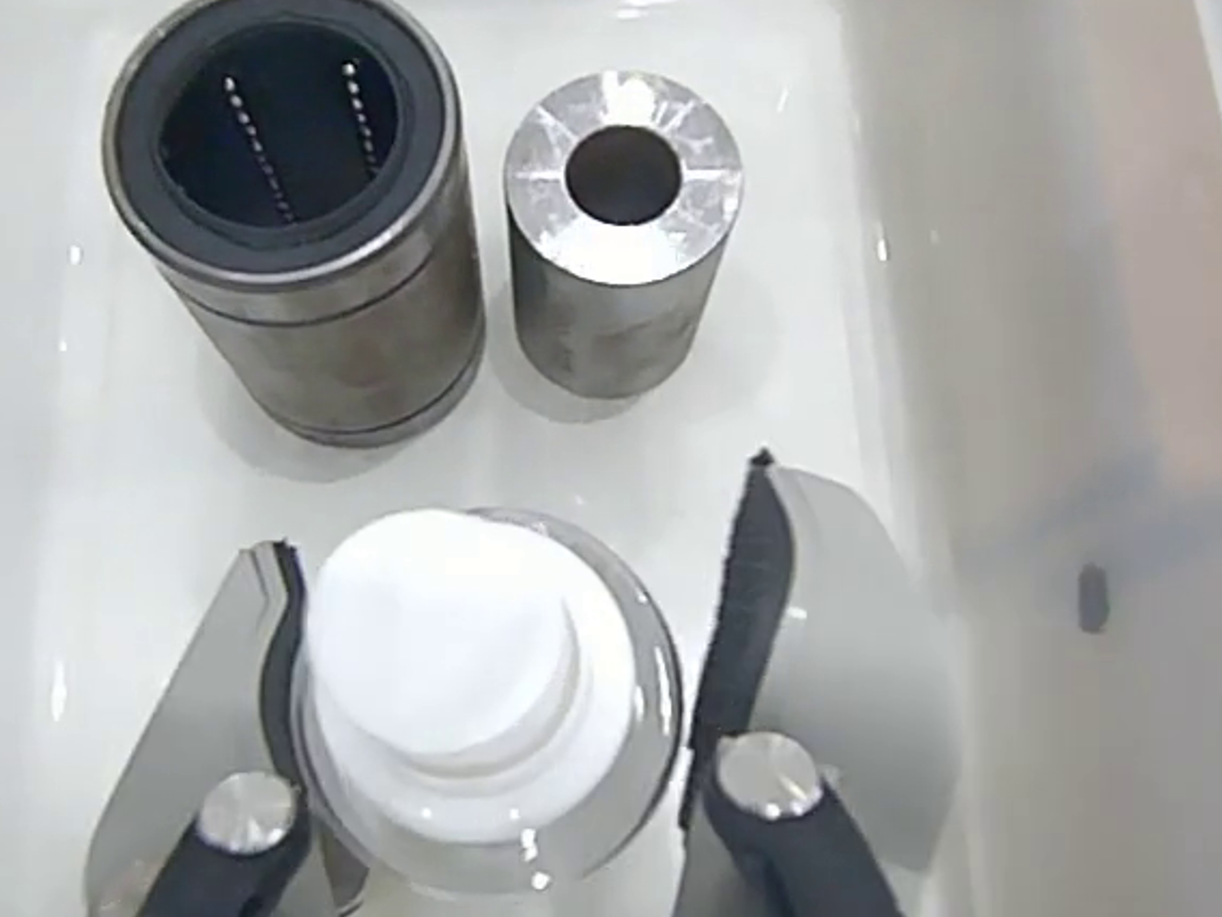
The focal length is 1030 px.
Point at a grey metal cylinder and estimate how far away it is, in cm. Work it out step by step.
Location: (627, 186)
Endpoints: (508, 235), (728, 235)
Span in the image = 728 - 508 = 220 px
Real span ≈ 3.5 cm
Depth = focal length · real span / span in the image = 1030 · 3.5 / 220 = 16.4 cm
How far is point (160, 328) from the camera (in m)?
0.214
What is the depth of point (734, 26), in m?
0.229
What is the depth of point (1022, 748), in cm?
16.7
